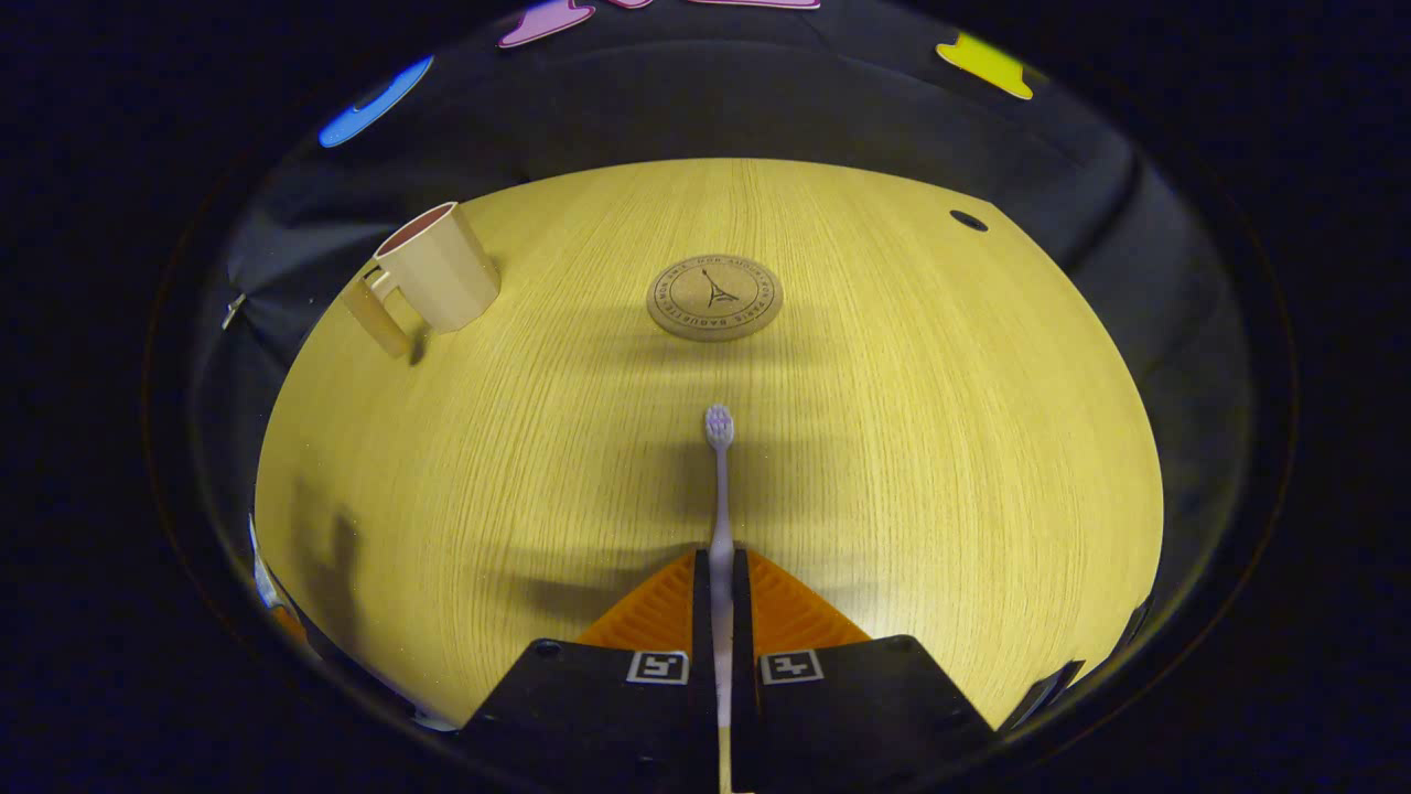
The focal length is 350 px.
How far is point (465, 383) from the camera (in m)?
0.20
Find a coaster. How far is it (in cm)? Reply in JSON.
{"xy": [718, 293], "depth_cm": 22.8}
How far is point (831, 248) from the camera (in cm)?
25.4
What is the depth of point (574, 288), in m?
0.24
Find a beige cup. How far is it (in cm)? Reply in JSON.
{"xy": [433, 260], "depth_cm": 16.9}
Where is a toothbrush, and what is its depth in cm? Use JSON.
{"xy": [718, 417], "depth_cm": 17.8}
